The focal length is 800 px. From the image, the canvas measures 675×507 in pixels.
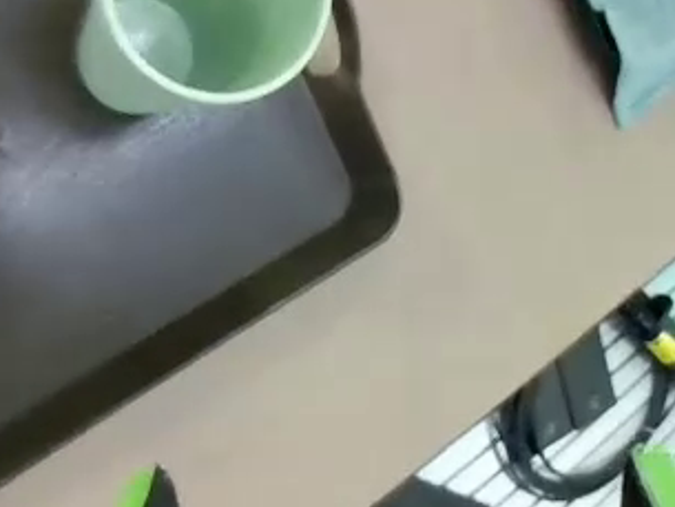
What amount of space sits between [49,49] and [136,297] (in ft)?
0.466

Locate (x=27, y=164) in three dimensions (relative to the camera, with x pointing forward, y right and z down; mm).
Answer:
(408, -166, -46)

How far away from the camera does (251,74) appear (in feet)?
1.100

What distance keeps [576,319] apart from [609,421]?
0.268 m

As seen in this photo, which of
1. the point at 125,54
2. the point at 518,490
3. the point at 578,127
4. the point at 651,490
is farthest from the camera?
the point at 518,490

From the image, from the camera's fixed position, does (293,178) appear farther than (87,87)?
Yes

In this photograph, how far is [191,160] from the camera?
1.460ft

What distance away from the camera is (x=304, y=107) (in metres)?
0.471

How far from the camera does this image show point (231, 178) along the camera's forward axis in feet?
1.494

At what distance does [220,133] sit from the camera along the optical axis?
451 millimetres

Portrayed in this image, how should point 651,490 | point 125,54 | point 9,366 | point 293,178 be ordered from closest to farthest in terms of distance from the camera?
point 651,490 < point 125,54 < point 9,366 < point 293,178

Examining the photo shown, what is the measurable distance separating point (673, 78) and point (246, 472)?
17.36 inches

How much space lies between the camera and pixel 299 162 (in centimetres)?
47.3

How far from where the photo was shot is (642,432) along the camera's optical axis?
806 mm

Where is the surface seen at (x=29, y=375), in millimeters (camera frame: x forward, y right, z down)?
(414, -168, 65)

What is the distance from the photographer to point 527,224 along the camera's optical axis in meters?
0.550

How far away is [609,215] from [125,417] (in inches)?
14.75

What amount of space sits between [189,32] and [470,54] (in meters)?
0.192

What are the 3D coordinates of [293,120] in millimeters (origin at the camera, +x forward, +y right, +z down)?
(468, -27, -77)

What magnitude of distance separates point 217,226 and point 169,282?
4.2cm

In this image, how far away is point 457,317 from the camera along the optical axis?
0.530 meters

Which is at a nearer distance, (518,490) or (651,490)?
(651,490)
